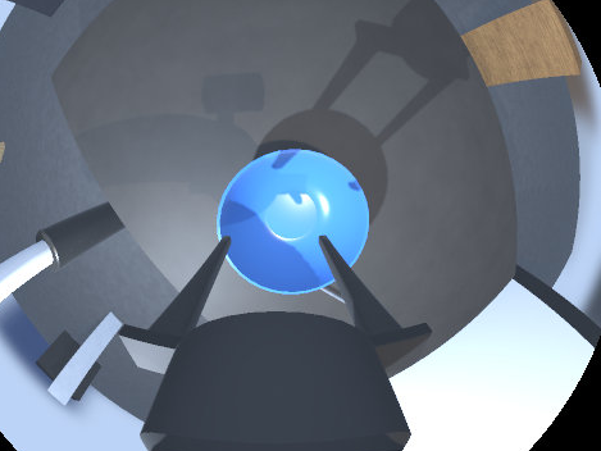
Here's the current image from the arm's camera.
Sideways and up-down adjustment to point the claw at the point at (x=459, y=145)? right by 260 mm, then up by 96 mm
to get to the point at (x=377, y=112), which way does the gripper go and how far on each axis right by 118 mm, then up by 118 mm, then forward by 84 mm
Does pointing the jaws straight at the point at (x=104, y=158) require an upward or a downward shift in the gripper camera image? up
How far is it from the fingertips to the bowl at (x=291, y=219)? about 84 mm
would 120 mm of forward travel leave the gripper short of the point at (x=459, y=145) no
